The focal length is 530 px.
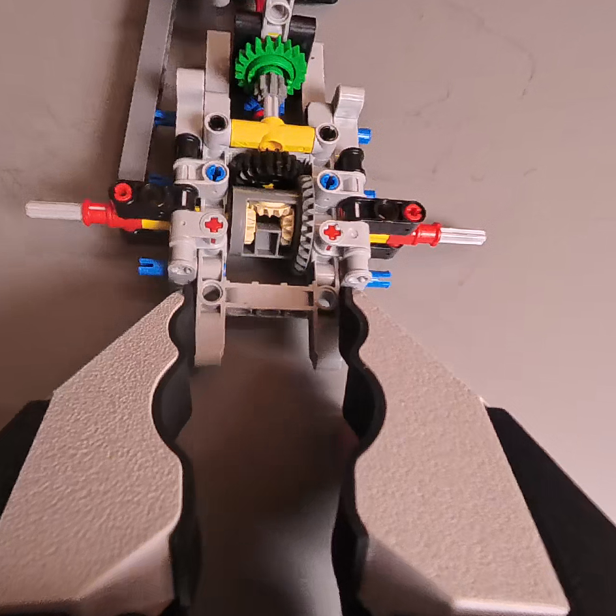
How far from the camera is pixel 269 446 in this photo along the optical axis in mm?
154

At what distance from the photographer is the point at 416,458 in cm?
8.2

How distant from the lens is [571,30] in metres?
0.21

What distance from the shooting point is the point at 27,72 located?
20.0 centimetres

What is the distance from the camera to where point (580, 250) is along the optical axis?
0.18 metres

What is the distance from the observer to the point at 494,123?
0.20 metres

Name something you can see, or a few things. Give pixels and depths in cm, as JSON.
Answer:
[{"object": "green gear", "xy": [270, 65], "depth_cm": 15.7}]

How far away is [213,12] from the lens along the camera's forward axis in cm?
21.1
